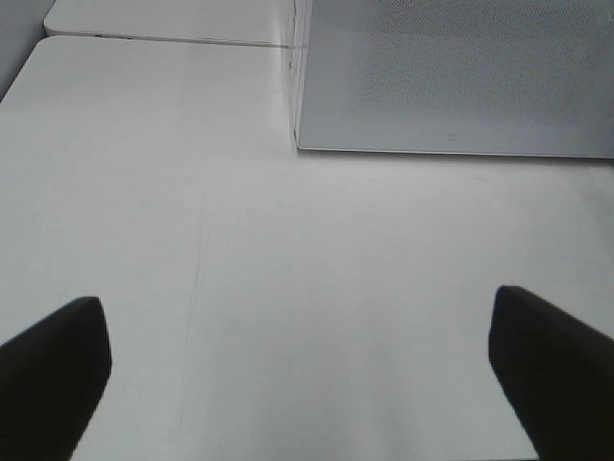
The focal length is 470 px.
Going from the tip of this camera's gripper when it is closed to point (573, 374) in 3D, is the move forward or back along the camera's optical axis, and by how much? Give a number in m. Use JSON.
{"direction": "back", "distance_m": 0.030}

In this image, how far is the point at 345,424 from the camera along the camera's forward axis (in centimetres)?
35.0

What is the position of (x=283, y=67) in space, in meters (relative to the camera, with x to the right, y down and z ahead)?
(-0.031, -0.199, 0.667)

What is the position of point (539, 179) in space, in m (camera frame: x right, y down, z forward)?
(0.268, -0.035, 0.545)

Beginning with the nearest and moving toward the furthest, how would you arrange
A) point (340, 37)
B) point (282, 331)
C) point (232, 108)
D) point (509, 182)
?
point (282, 331)
point (340, 37)
point (509, 182)
point (232, 108)

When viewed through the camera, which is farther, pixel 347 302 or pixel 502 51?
pixel 502 51

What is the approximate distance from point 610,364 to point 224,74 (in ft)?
2.047

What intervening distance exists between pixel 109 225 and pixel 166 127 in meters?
0.156

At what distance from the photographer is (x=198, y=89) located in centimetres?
61.9

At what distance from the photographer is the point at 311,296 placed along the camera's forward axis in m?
0.421

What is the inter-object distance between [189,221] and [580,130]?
17.32 inches

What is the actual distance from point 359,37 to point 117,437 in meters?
0.382

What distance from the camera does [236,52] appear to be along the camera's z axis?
68.6cm

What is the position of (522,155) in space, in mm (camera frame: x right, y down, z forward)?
(255, -64, 560)

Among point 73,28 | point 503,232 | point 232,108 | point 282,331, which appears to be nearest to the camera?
point 282,331

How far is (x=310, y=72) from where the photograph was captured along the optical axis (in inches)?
18.35

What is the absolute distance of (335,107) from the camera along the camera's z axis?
0.495 m

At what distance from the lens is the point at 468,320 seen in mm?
416

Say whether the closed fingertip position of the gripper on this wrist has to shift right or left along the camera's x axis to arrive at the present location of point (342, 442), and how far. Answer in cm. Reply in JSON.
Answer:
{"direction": "right", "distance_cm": 2.6}

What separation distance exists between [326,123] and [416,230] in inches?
5.79

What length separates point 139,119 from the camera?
57.1 cm

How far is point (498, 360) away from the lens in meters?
0.119

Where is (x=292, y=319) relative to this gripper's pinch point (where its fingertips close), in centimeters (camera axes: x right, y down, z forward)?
(-1.1, 6.2, 28.4)

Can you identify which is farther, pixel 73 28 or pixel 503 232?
pixel 73 28

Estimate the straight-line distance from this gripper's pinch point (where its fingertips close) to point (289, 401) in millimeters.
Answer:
263

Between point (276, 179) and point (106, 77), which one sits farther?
point (106, 77)

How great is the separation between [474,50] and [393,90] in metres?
0.083
